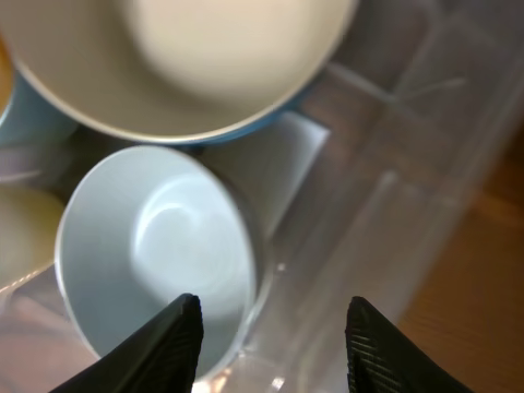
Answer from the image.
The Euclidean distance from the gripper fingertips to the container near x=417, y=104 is twenty-one centimetres.
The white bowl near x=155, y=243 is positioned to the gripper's left.
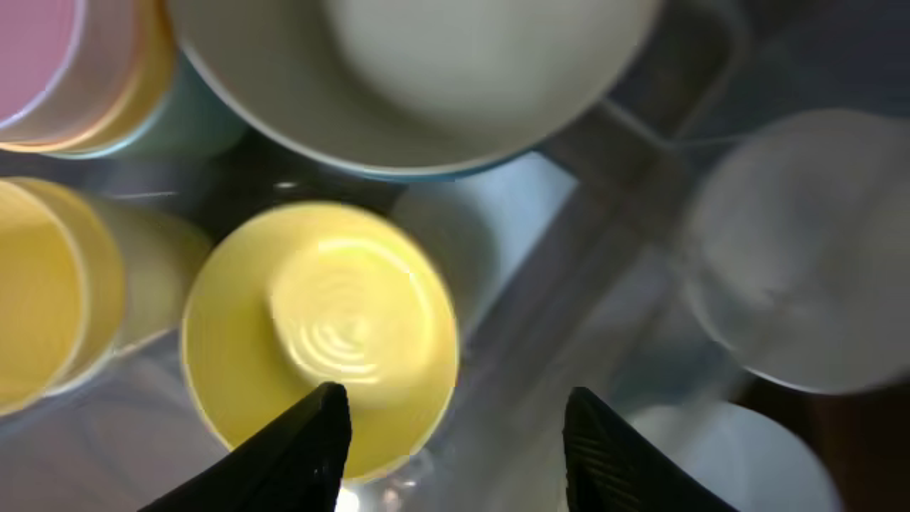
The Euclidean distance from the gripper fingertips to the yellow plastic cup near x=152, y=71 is fourteen centimetres.
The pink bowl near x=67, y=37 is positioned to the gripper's left.
